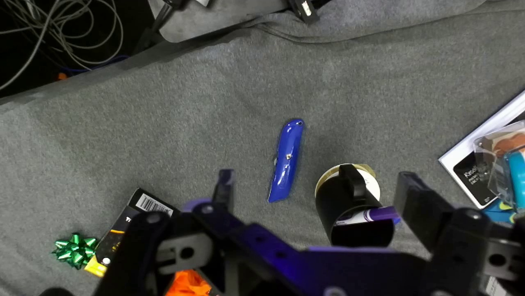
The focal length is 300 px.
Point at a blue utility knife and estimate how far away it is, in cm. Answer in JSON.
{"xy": [286, 160], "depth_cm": 45.8}
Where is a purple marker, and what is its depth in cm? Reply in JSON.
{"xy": [368, 214], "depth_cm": 36.4}
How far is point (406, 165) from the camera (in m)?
0.482
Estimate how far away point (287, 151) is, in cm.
45.4
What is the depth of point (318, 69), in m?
0.431
